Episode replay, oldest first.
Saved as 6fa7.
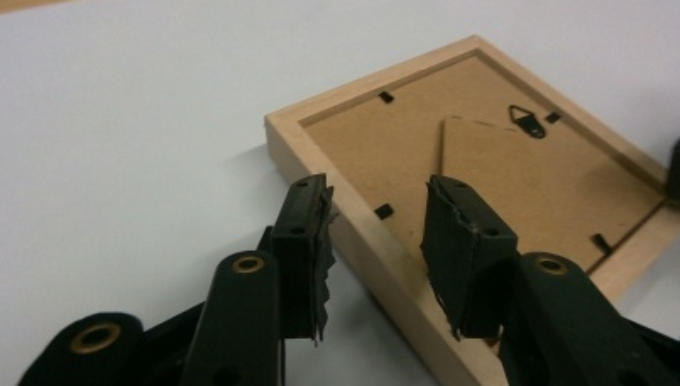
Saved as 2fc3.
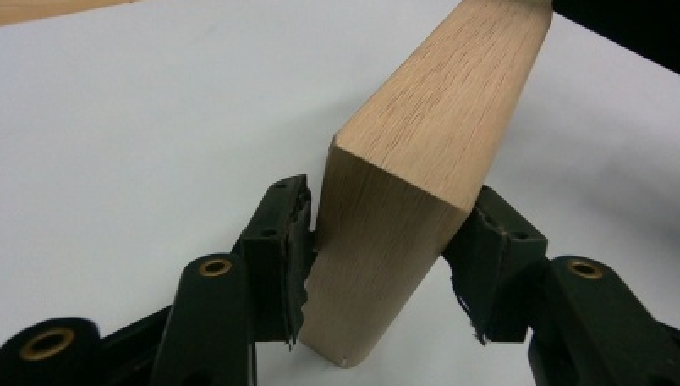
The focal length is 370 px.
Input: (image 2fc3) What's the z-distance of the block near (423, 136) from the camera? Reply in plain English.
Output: The camera's distance to the block near (423, 136) comes out to 7.9 centimetres.
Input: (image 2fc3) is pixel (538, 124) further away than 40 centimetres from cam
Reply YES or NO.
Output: NO.
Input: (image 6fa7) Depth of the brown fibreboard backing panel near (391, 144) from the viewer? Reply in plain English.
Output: The depth of the brown fibreboard backing panel near (391, 144) is 14.2 centimetres.
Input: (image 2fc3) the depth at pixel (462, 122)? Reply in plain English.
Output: The distance from the camera to pixel (462, 122) is 8.4 centimetres.
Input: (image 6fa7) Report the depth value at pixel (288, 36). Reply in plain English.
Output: The camera is separated from pixel (288, 36) by 22.0 centimetres.
